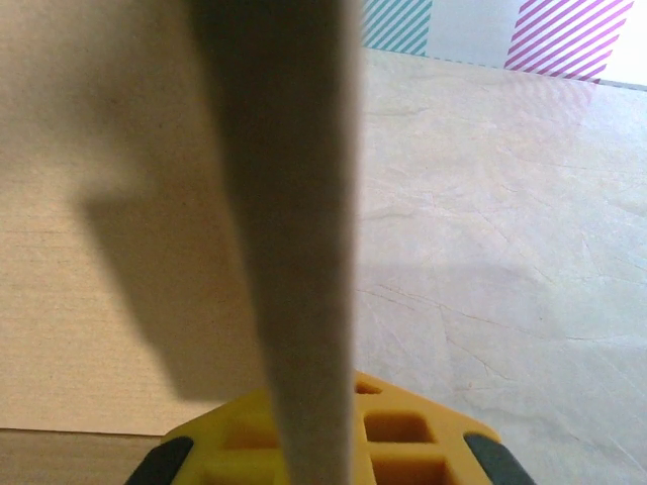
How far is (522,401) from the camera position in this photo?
0.146 meters

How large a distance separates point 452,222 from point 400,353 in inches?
3.57

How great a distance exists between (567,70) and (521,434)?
0.381m

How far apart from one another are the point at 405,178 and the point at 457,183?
3.2 cm

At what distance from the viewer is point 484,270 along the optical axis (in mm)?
195

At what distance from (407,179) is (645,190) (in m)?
0.140

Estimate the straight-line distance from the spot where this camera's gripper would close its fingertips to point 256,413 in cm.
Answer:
2.5

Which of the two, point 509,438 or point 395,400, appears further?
point 509,438

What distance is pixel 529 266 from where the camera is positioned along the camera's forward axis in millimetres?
195

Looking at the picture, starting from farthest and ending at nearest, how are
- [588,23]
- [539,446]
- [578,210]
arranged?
[588,23]
[578,210]
[539,446]

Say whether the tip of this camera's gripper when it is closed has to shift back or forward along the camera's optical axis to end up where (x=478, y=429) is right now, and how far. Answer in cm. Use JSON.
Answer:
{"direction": "back", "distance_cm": 2.9}

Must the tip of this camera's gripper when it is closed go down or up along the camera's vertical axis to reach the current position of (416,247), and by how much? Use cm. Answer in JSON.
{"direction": "up", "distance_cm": 3.3}

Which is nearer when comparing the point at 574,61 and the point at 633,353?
the point at 633,353

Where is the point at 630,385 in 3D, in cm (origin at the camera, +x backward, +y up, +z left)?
(-14.9, -5.4, -11.8)

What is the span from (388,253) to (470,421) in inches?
5.63

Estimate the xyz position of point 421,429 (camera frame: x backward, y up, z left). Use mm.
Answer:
(-66, -31, -17)

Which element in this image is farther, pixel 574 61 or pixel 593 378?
pixel 574 61

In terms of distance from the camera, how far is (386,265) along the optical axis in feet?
0.656

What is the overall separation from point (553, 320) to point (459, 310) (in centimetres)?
4.0

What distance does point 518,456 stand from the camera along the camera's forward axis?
13.3cm

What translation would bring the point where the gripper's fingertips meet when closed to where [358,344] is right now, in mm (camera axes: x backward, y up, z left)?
(-75, -7, -15)

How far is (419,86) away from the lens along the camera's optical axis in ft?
1.184

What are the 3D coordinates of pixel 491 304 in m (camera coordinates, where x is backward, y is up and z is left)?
(-0.179, -0.028, -0.078)

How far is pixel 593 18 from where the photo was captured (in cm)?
35.0

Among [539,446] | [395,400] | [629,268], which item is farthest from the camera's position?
[629,268]

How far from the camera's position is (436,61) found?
0.407 meters

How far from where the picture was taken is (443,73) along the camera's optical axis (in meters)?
0.383
